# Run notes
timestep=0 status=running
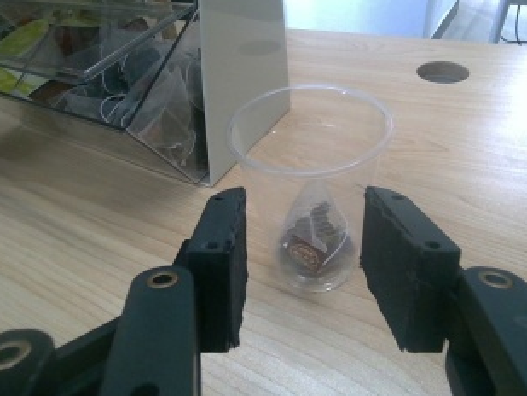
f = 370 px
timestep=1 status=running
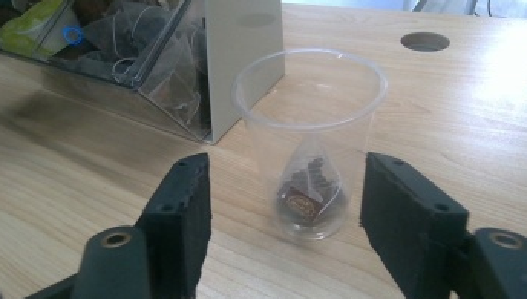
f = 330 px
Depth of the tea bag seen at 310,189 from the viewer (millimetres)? 169 mm.
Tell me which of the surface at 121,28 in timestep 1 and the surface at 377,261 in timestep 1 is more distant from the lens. The surface at 121,28 in timestep 1.
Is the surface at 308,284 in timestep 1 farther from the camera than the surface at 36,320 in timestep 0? Nope.
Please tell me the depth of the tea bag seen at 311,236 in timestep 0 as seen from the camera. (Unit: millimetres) 173 mm.
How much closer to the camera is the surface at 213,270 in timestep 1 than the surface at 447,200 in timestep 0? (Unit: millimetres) 52 mm.
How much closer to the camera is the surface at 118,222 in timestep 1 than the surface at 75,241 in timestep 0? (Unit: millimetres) 34 mm.
